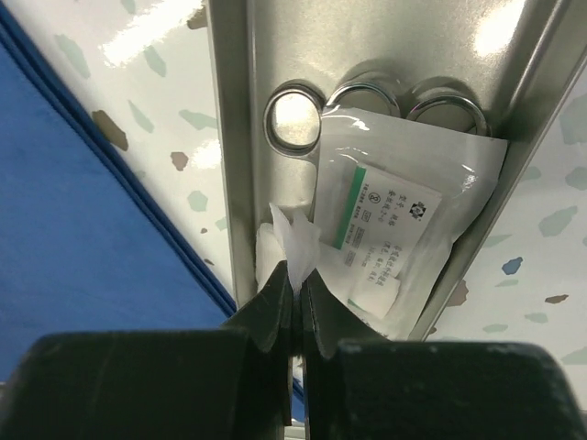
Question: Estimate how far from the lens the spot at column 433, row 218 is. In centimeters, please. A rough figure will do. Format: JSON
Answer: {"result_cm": 13}

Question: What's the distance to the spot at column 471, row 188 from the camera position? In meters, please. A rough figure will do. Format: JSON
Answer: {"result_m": 0.12}

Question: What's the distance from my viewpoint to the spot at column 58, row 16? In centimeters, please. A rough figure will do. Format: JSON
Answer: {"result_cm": 13}

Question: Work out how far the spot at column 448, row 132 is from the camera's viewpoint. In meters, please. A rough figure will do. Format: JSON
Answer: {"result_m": 0.11}

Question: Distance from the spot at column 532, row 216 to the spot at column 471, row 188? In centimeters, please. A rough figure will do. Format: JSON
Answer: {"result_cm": 4}

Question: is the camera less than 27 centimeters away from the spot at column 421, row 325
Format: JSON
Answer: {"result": true}

